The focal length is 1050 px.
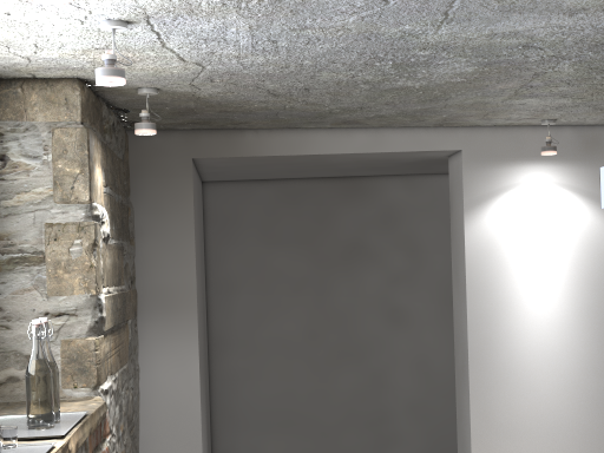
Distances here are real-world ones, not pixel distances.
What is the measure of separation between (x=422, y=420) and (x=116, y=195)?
9.31 feet

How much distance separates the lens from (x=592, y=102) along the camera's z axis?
4361 millimetres

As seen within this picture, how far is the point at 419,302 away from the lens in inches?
252

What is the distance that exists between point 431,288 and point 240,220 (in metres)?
1.24

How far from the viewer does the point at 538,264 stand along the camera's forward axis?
5079 mm

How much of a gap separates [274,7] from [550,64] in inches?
47.5

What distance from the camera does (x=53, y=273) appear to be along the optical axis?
3.61m

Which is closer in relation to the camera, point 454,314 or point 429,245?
point 454,314

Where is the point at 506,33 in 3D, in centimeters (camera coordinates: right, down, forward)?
(59, -56, 301)

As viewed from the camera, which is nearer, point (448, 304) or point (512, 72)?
point (512, 72)

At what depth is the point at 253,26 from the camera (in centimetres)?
289

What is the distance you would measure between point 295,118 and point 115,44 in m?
1.93

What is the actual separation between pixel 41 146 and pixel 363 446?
11.2ft

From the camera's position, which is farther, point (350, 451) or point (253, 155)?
point (350, 451)

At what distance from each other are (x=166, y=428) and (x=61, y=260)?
5.18 ft

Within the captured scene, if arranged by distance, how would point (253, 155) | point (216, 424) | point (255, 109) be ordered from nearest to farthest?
1. point (255, 109)
2. point (253, 155)
3. point (216, 424)

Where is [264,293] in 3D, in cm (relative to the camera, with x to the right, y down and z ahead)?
(-22, 40, 636)

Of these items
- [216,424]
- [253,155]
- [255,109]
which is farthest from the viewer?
[216,424]

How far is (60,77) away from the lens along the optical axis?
142 inches

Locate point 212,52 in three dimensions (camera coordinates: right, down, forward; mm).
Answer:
(-265, -525, 3242)

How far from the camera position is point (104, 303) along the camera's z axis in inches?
148

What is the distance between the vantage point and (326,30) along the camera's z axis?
9.64ft

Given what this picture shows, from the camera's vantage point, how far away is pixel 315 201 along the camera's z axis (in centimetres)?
640
